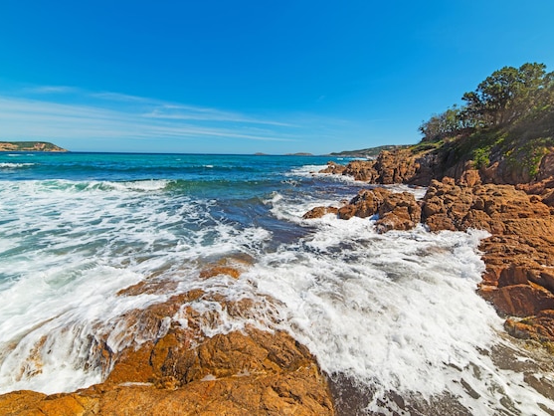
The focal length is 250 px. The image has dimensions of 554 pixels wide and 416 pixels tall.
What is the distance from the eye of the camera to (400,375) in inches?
182

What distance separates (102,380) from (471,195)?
17268 mm

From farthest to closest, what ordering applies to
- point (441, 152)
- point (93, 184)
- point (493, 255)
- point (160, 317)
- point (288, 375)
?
point (441, 152) > point (93, 184) > point (493, 255) > point (160, 317) > point (288, 375)

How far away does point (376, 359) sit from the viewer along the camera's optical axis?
489 cm

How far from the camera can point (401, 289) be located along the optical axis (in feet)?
24.0

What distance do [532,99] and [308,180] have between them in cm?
2560

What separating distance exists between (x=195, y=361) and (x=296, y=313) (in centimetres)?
249

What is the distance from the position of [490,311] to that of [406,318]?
99.2 inches

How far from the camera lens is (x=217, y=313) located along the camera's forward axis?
18.2ft

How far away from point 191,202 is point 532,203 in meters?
20.6

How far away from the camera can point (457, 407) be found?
13.6 feet

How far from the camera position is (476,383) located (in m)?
4.54

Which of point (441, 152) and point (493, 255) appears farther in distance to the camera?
point (441, 152)

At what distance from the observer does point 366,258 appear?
962cm

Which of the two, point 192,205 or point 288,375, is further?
point 192,205

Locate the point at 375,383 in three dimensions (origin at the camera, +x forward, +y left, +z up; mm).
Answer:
(4451, -1738, -3121)

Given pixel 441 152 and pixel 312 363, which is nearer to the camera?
pixel 312 363

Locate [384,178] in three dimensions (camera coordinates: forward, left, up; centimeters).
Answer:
(3440, -1464, 399)

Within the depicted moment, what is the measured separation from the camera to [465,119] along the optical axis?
152ft

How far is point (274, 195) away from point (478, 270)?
16.6m

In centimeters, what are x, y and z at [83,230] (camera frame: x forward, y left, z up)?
(1217, 967, -112)

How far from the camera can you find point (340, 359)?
4.87 m

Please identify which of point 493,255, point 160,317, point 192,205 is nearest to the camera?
point 160,317
